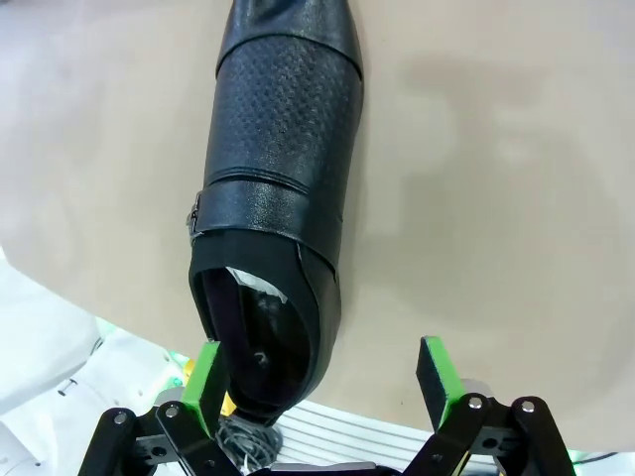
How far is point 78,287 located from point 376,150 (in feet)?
1.188

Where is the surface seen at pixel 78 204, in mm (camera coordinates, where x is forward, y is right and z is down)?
(304, -239, -41)

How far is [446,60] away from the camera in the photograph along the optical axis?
0.572 feet

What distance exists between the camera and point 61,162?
0.292 m

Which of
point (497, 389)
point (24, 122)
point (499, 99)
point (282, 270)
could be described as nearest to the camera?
point (282, 270)

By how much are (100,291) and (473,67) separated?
394 mm

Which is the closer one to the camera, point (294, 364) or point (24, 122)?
point (294, 364)

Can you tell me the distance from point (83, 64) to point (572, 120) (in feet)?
1.232

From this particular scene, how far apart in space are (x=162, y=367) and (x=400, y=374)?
42.6 cm

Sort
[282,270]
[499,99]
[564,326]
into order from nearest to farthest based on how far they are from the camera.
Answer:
[282,270], [499,99], [564,326]

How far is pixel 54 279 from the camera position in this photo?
14.57 inches

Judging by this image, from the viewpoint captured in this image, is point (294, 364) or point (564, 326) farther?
point (564, 326)

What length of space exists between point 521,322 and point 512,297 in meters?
0.022

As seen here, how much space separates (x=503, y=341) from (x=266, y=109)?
0.216 meters

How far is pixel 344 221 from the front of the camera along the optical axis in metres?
0.230

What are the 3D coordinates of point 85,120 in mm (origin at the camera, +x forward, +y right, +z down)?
(264, -209, -113)

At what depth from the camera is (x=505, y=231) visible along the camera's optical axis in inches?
7.90

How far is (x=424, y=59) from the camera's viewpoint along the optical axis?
17.8 cm

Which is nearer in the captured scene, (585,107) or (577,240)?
(585,107)

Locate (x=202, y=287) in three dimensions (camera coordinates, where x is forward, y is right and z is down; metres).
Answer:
(0.172, -0.057, 0.020)

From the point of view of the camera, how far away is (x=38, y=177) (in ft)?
1.027

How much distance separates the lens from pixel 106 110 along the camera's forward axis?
25.3 cm

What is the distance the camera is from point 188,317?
309 millimetres
